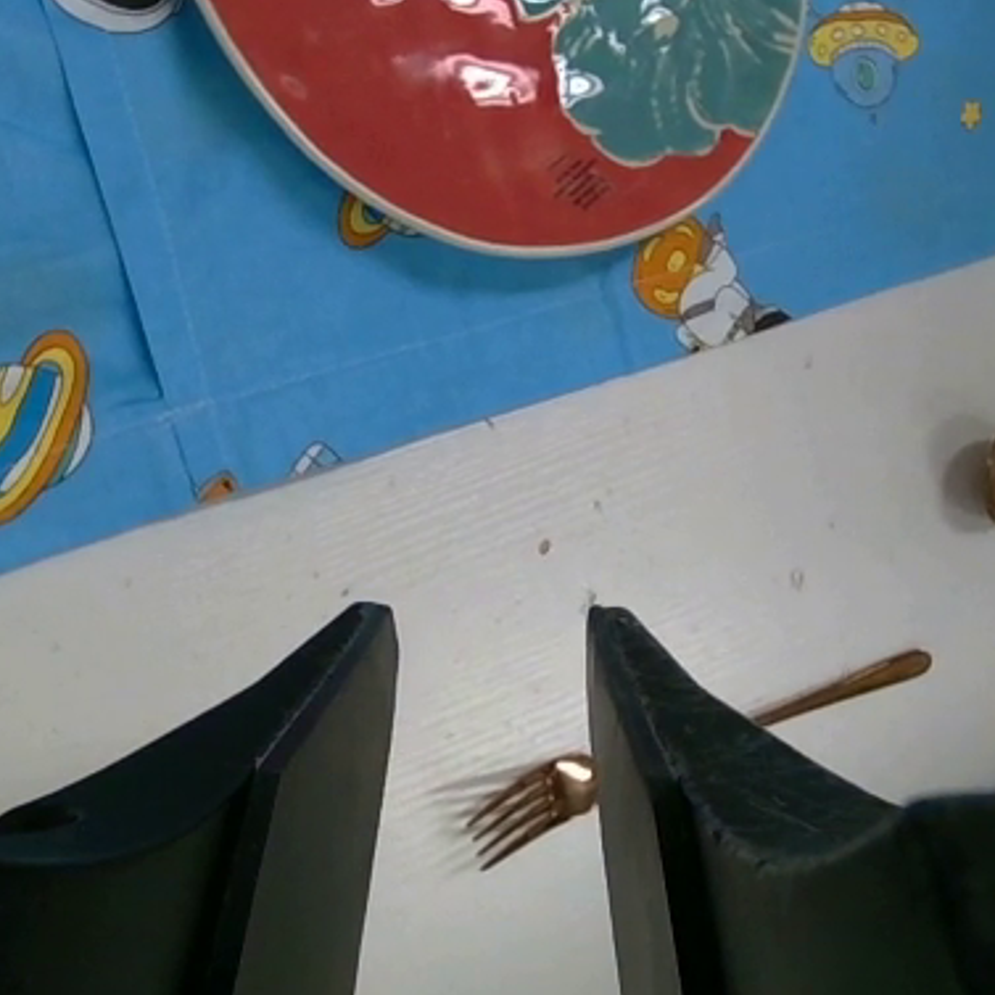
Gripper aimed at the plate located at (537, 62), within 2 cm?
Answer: no
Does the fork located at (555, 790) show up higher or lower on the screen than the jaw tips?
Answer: The fork located at (555, 790) is lower in the picture.
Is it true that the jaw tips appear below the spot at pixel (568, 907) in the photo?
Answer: No.
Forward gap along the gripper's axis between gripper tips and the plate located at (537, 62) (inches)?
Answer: About 9.4 in.
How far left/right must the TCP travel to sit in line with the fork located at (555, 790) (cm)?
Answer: It comes to 1.7 cm to the right.
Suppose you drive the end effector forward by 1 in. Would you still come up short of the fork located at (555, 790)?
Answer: yes
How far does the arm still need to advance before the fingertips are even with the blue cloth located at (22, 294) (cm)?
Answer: Still 14.8 cm.
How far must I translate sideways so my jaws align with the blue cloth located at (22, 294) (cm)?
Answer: I'd say 13.5 cm to the left.
